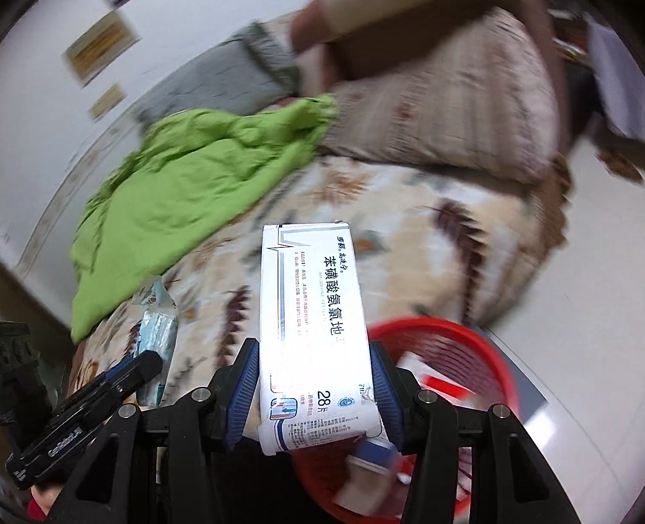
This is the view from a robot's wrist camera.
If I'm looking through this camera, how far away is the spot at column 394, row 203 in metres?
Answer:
0.405 meters.
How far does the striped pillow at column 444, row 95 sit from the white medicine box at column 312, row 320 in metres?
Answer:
0.450 meters.
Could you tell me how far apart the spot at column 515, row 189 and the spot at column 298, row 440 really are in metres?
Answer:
0.422 meters.
